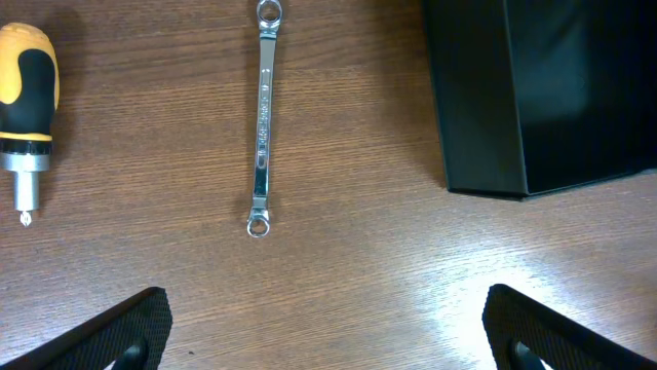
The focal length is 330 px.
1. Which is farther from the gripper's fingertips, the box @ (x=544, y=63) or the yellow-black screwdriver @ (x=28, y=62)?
The box
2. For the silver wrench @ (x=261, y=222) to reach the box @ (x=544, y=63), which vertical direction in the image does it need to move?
Up
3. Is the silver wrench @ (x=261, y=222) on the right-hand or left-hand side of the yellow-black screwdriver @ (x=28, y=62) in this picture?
Right
